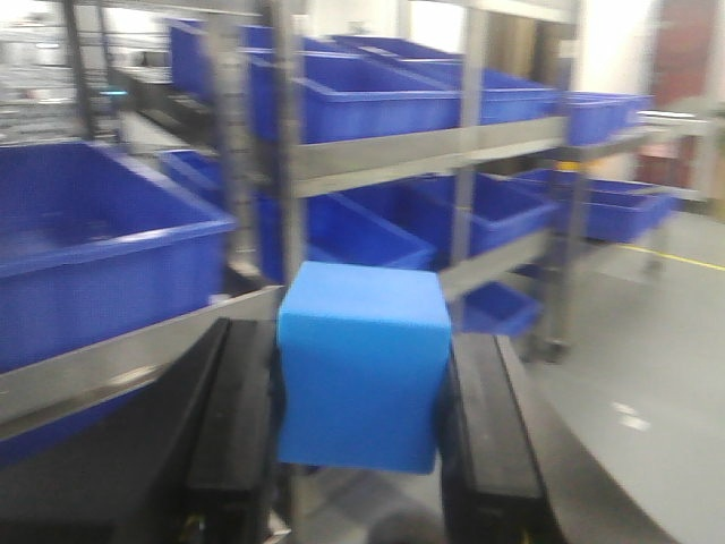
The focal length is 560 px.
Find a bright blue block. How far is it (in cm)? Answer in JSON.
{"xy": [363, 365], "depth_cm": 10.6}
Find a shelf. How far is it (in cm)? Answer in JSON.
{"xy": [374, 153], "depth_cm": 117.4}
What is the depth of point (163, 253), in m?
0.762
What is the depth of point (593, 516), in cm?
6.8
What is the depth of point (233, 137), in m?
1.004
